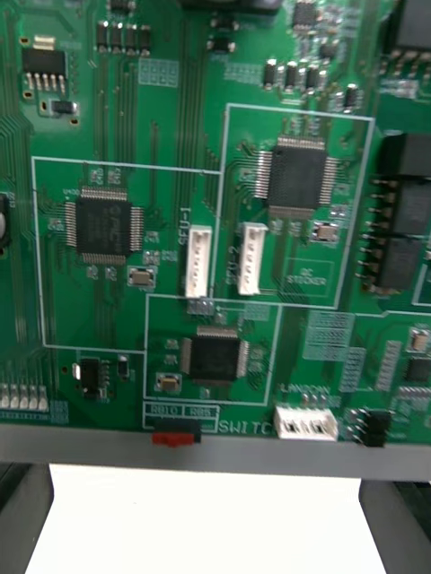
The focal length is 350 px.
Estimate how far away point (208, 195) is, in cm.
6.3
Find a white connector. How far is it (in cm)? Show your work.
Location: (253, 239)
Edges: (248, 294), (255, 224)
Span in the image = √((255 - 248)² + (294 - 224)²) = 70 px
Physical span ≈ 1.3 cm
Distance = focal length × physical span / span in the image = 350 × 1.3 / 70 = 6.5 cm
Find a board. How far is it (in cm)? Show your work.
Location: (135, 180)
Edges: (215, 10), (215, 433)
Span in the image = 433 - 10 = 423 px
Physical span ≈ 8.0 cm
Distance = focal length × physical span / span in the image = 350 × 8.0 / 423 = 6.6 cm
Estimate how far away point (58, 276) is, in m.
0.07
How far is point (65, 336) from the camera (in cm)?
7.1
